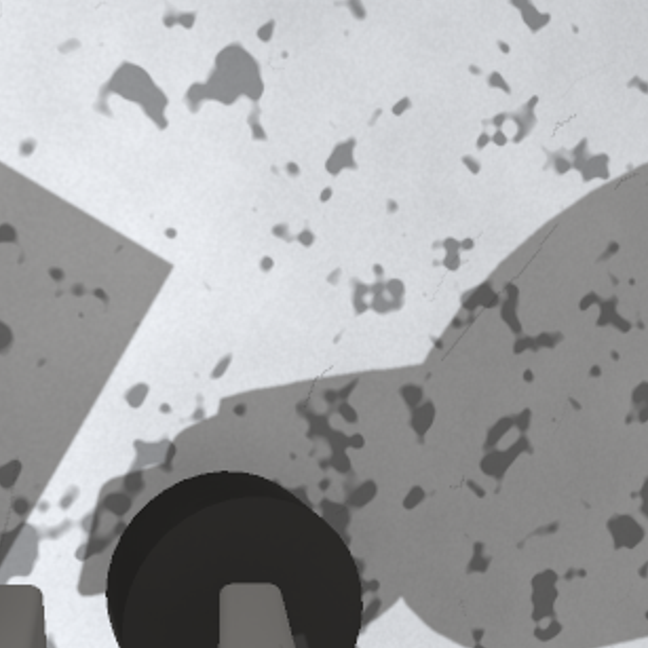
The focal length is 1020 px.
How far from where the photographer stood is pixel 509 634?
18.0cm

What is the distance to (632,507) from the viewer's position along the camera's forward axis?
186 millimetres

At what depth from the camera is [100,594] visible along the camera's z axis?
153 mm

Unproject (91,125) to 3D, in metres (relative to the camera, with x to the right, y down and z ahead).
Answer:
(-0.034, -0.029, 0.145)

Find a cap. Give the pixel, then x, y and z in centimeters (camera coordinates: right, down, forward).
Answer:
(210,554), at (-1.6, 3.2, 14.3)

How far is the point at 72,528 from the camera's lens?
151mm

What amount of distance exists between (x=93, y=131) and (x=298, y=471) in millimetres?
61

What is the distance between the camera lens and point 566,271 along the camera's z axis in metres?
0.176

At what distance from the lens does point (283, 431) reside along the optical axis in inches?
6.34

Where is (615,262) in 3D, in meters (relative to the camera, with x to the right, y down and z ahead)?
(0.050, -0.010, 0.179)

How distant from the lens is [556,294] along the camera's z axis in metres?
0.176

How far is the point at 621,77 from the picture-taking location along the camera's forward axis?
0.577 feet
